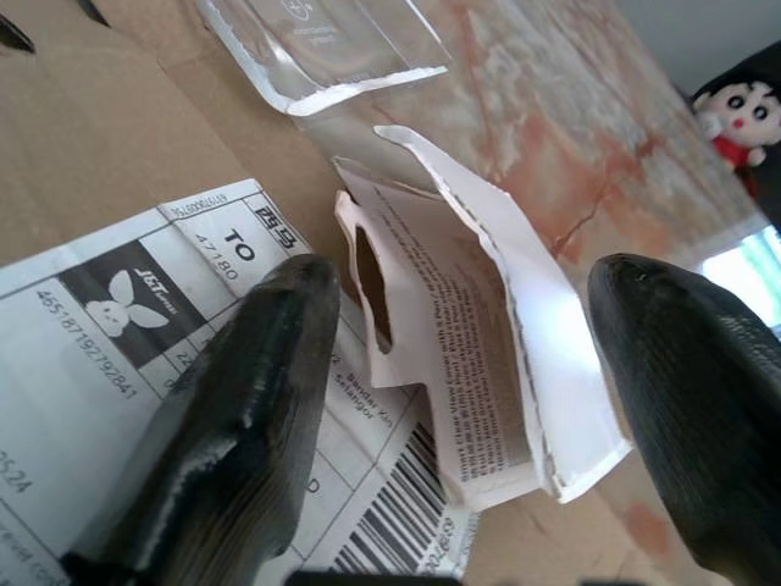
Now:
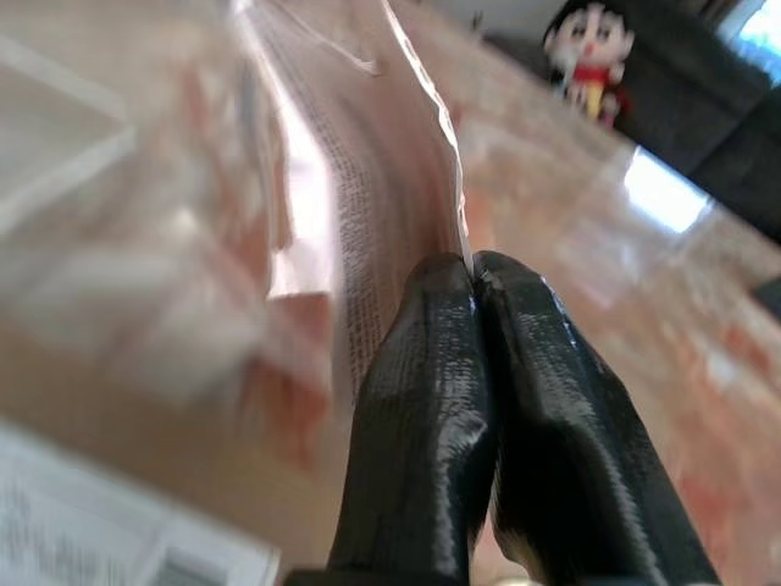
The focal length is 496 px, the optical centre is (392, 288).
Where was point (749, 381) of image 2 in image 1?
out of view
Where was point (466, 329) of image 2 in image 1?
on the gripper
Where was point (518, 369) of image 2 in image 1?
on the gripper
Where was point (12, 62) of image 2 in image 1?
out of view
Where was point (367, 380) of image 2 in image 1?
on the gripper
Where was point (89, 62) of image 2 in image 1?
out of view
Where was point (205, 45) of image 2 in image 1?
out of view
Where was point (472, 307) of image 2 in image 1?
on the gripper
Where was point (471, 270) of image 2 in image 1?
on the gripper
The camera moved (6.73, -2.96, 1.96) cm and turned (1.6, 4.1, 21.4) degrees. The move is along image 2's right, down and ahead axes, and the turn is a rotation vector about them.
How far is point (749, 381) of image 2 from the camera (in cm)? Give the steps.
In image 1: out of view, so can't triangulate
Estimated depth ≈ 31.8 cm
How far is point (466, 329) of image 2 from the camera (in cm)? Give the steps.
In image 1: it moves with the camera, so can't triangulate
Estimated depth ≈ 6.6 cm
